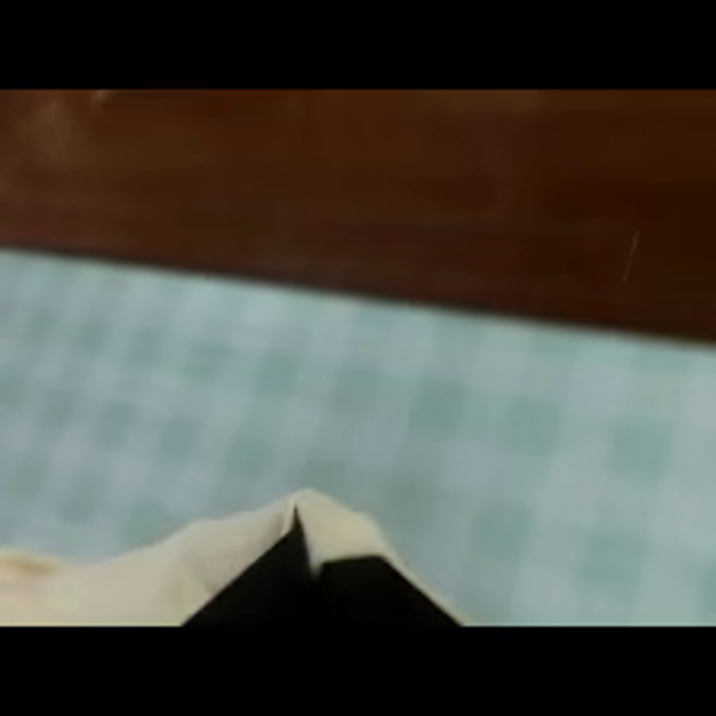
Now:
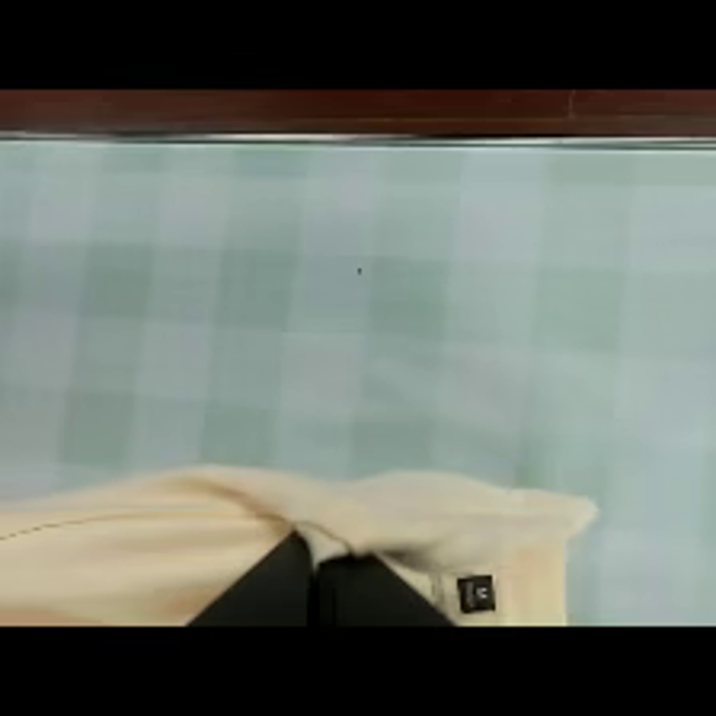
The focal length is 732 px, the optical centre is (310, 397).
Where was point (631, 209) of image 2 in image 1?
out of view
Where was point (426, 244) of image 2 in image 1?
[674, 380]
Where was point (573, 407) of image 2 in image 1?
out of view
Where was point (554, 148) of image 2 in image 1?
out of view
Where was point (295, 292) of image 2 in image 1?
[570, 397]
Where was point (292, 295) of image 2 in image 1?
[567, 399]
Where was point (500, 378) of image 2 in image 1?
out of view
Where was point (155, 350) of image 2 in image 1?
[460, 419]
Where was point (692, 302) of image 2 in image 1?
out of view
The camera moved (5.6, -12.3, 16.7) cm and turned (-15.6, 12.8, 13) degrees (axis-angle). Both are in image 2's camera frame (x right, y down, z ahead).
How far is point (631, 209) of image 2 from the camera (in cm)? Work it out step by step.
Same point in image 1: out of view, so can't triangulate
Depth by eye ≈ 34.2 cm
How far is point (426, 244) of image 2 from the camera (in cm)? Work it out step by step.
Same point in image 1: (674, 380)
Lens distortion: small
Corrected for the turn = (674, 380) rotated by (15.6, -12.8, -13) degrees = (468, 122)
Shift in y = 122 - 244 = -122 px
Pixels from centre = 122 - 397 = -275 px
Depth = (focal length · move down - pixels from centre · move ahead) / shift = (732 · (-12.3) - (-275) · 16.7) / (-122) = (-9003.6 - (-4592.5)) / (-122) = -4411.1 / (-122) = 36.2 cm
